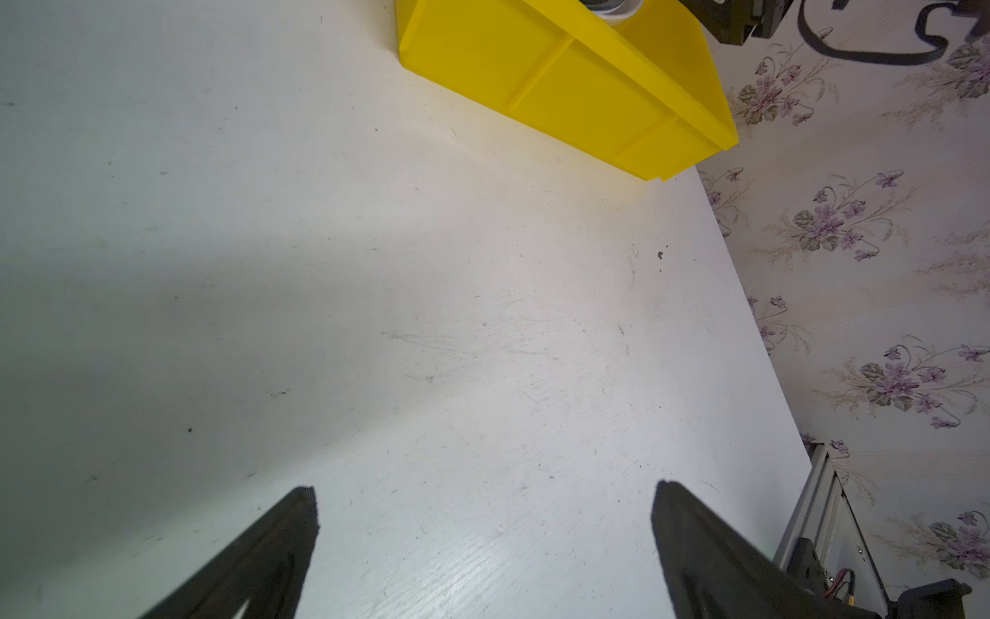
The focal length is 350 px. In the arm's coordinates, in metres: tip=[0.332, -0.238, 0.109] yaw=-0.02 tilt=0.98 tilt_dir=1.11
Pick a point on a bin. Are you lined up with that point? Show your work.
Bin: at (562, 80)
Where the gripper would land if lowered vertically: (375, 484)
Error right in the picture ~ 0.100 m
Error up in the picture ~ 0.270 m
Picture right, in the arm's axes = (cos(yaw), sin(yaw)) = (cos(-0.02), sin(-0.02)) = (1.000, -0.020)
Picture up, in the arm's axes = (-sin(yaw), cos(yaw)) = (0.020, 1.000)
Move = error right * picture right + error up * picture up = 0.100 * (1.000, -0.020) + 0.270 * (0.020, 1.000) = (0.105, 0.268) m
Goal = tip + move = (0.332, -0.238) + (0.105, 0.268) = (0.437, 0.030) m
Distance to move = sqrt(0.105**2 + 0.268**2) = 0.288 m
Lined up (within 0.02 m)? 0.288 >= 0.02, so no
